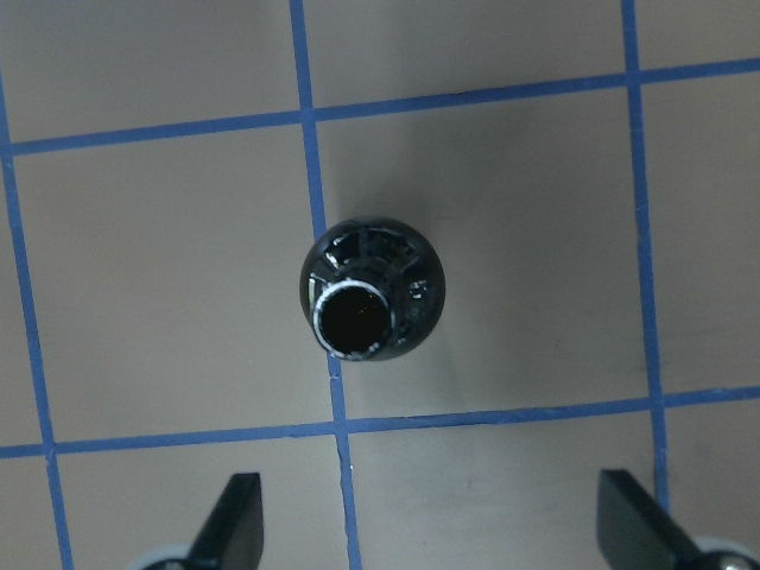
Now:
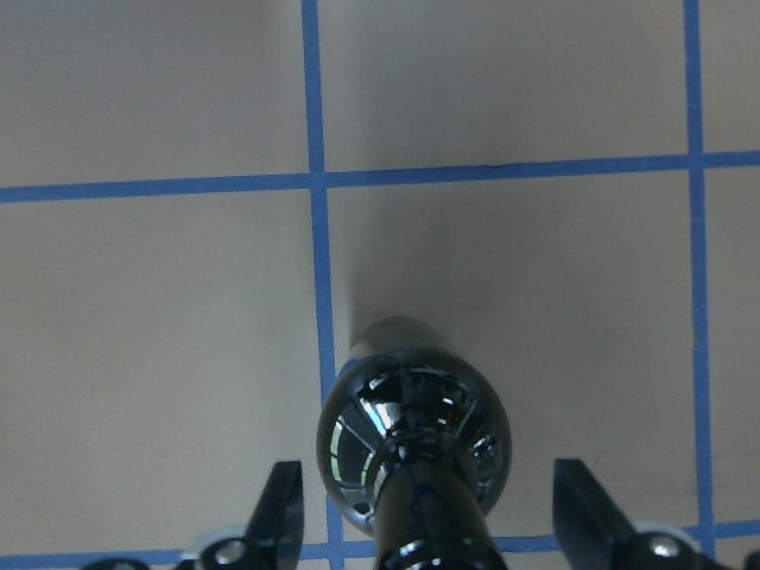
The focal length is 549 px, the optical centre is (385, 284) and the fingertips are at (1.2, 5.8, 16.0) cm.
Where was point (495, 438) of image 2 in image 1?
[430, 284]
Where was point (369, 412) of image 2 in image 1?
[332, 261]
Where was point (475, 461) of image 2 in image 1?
[412, 294]
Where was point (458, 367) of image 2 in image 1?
[411, 232]
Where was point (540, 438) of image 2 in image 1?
[508, 329]
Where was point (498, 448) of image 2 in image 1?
[431, 291]
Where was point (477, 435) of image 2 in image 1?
[417, 278]
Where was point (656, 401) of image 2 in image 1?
[606, 291]
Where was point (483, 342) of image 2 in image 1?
[456, 247]
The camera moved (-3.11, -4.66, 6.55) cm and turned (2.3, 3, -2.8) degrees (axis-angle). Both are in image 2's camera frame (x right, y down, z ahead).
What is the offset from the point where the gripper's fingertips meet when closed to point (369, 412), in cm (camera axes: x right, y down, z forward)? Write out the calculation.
Match in image 1: (332, 261)
Lens distortion: small
Without the rotation = (332, 261) rotated by (-2.3, -3, 2.8) degrees = (304, 280)
Parallax in y = 280 - 412 = -132 px
Pixels from centre = 280 - 284 = -4 px
Depth = (focal length * move down - pixels from centre * move ahead) / parallax = (549 * (-4.66) - (-4) * 6.55) / (-132) = (-2558.34 - (-26.2)) / (-132) = -2532.14 / (-132) = 19.2 cm
Right of the camera = (x - centre x) * depth / focal length = (369 - 385) * 19.2 / 549 = -0.6 cm
Down from the camera = (y - centre y) * depth / focal length = (412 - 284) * 19.2 / 549 = 4.5 cm
From the fingertips = (right, down, depth) - fingertips = (-0.6, 4.5, 19.2) - (1.2, 5.8, 16.0) = (-1.8, -1.3, 3.2) cm
Between the fingers? no
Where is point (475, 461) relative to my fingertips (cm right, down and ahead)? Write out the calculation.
Match in image 1: (412, 294)
Lens distortion: small
Without the rotation = (412, 294) rotated by (-2.3, -3, 2.8) degrees = (382, 317)
Parallax in y = 317 - 461 = -144 px
Pixels from centre = 317 - 284 = 33 px
Depth = (focal length * move down - pixels from centre * move ahead) / parallax = (549 * (-4.66) - 33 * 6.55) / (-144) = (-2558.34 - 216.15) / (-144) = -2774.49 / (-144) = 19.3 cm
Right of the camera = (x - centre x) * depth / focal length = (475 - 385) * 19.3 / 549 = 3.2 cm
Down from the camera = (y - centre y) * depth / focal length = (461 - 284) * 19.3 / 549 = 6.2 cm
From the fingertips = (right, down, depth) - fingertips = (3.2, 6.2, 19.3) - (1.2, 5.8, 16.0) = (2.0, 0.4, 3.3) cm
Between the fingers? no
